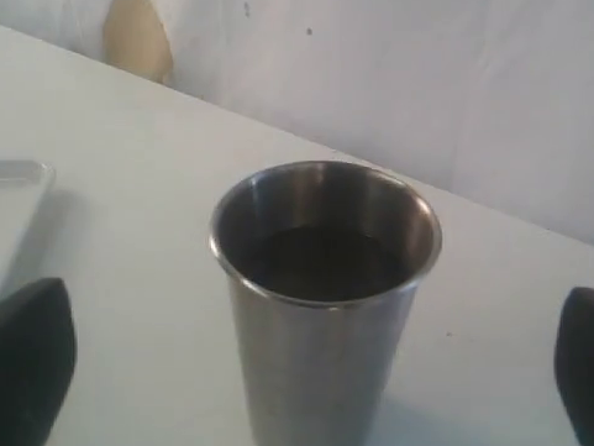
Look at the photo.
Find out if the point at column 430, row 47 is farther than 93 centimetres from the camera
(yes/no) No.
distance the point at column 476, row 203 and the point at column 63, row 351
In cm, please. Just about 39 centimetres.
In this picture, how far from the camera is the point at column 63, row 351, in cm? I'd say 12 centimetres.
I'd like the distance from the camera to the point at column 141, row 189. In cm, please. 48 centimetres.
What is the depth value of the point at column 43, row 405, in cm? The point at column 43, row 405 sits about 11 centimetres away.
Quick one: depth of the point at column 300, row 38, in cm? I'd say 50 centimetres.
